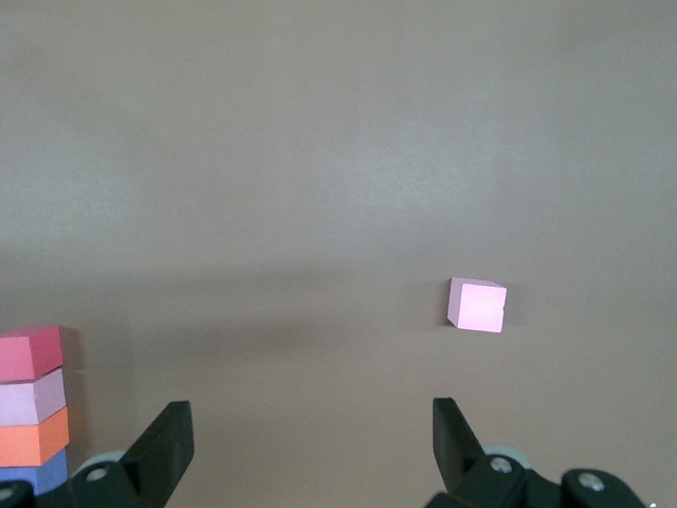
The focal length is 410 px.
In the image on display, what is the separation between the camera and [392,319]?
609 mm

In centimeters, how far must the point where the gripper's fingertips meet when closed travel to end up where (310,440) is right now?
51.5

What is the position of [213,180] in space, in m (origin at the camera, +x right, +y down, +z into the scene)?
(-0.185, -0.109, 0.592)

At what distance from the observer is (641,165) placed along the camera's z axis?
58.5cm

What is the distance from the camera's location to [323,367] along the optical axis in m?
0.615

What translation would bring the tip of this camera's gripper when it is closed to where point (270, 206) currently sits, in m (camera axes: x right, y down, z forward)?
(-0.092, -0.131, 0.431)

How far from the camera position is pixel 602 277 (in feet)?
1.970

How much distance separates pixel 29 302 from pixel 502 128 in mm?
745

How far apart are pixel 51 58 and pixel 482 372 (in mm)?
777

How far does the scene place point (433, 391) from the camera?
618 millimetres

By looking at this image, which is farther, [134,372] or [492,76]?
[134,372]

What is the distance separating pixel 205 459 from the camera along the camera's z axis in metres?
0.631

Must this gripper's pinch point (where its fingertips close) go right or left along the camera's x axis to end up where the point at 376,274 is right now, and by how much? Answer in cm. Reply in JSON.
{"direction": "right", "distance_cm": 6.2}

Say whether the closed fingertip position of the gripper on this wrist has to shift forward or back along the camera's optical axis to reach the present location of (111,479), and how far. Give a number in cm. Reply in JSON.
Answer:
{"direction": "back", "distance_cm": 6.3}

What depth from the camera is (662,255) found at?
0.596 metres

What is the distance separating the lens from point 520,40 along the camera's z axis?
571mm

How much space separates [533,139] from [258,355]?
1.676 feet

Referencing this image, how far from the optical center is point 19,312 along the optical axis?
61.1cm

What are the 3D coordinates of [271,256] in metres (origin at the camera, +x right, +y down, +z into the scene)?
(-0.102, 0.001, 0.601)

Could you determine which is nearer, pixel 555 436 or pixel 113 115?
pixel 113 115

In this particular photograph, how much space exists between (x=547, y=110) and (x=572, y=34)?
109 millimetres

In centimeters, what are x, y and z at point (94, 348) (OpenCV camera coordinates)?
(-37.4, 14.1, 61.5)

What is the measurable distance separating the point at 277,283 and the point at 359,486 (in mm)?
342

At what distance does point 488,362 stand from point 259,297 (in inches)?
14.00
